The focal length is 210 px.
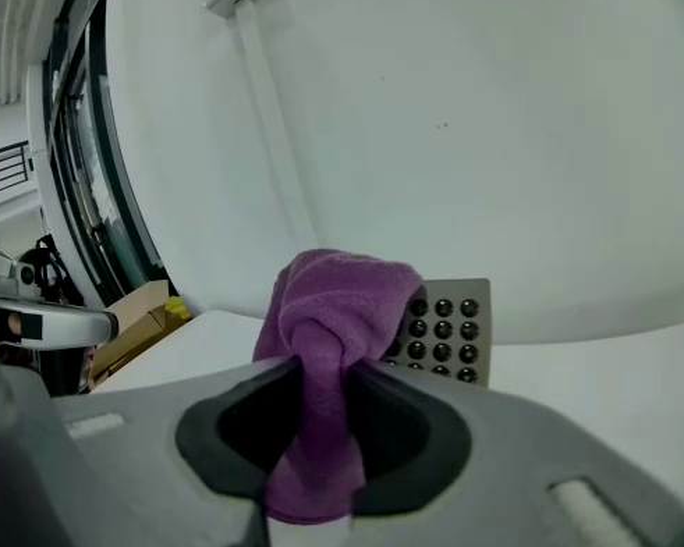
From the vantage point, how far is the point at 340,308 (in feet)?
0.326

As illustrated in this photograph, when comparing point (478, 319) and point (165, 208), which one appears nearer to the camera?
point (478, 319)

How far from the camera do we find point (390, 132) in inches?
7.33

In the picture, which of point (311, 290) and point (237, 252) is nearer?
point (311, 290)

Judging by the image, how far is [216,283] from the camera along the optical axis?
1.212 ft

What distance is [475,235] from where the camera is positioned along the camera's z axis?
211 mm

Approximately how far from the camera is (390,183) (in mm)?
211

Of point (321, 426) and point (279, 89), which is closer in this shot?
point (321, 426)

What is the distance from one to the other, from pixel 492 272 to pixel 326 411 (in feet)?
0.757

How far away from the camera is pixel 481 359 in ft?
0.318

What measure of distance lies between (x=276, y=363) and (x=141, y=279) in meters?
1.655

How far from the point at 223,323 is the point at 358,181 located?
335mm

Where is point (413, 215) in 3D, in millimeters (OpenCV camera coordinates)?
(78, -63, 221)

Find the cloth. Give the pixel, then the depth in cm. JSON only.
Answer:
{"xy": [340, 299], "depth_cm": 10.0}

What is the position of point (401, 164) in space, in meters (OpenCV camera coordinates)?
(0.064, -0.111, 0.199)

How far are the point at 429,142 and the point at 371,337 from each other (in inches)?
7.57

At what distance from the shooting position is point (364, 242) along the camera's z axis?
0.827ft

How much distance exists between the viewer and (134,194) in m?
0.317
